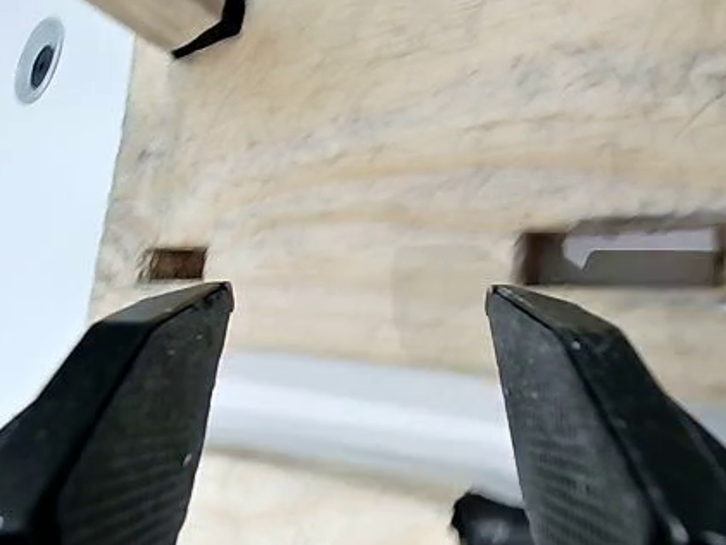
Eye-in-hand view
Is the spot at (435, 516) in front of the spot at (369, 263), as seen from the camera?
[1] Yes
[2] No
[1] Yes
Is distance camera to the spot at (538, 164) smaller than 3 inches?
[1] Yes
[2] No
[2] No
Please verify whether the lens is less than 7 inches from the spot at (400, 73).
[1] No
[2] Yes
[2] Yes
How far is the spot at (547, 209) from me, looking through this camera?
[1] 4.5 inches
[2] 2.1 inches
[1] 4.5 inches
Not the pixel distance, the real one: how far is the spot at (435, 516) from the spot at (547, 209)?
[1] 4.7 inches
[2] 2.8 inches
[2] 2.8 inches
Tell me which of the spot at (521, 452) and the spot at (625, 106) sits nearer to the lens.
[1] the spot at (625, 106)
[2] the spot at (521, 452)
[2] the spot at (521, 452)
